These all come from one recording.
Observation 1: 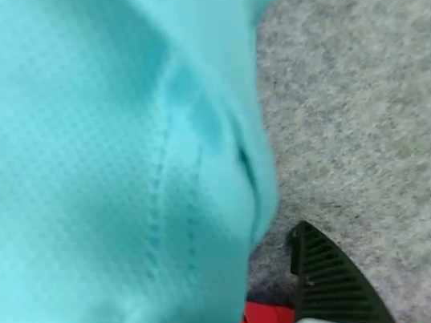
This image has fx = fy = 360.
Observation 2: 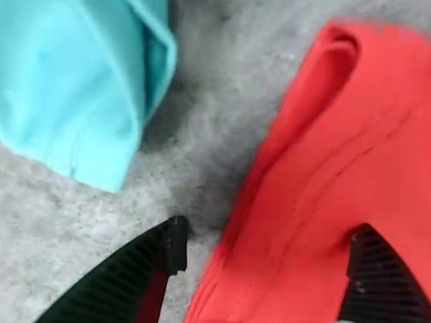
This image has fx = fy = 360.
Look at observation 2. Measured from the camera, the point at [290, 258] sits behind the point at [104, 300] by 0.034m.
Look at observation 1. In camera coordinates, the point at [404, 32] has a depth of 0.104m.
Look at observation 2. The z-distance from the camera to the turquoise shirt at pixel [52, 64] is 0.083m.
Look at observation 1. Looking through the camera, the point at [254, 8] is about 0.096m away.
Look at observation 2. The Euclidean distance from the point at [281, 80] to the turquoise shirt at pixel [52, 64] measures 0.056m.
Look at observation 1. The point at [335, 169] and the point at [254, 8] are 0.054m apart.
